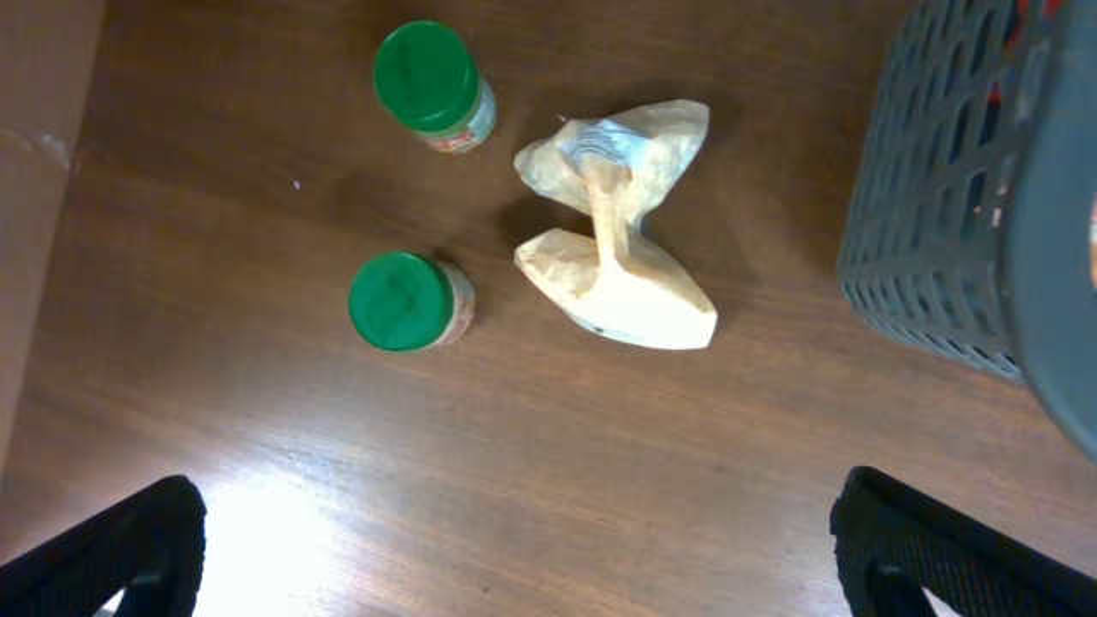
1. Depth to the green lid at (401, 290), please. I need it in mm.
Approx. 360 mm
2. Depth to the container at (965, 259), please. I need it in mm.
Approx. 188 mm
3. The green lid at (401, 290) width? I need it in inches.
Approx. 2.6 in
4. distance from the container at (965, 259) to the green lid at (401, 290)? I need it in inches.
Approx. 11.6 in
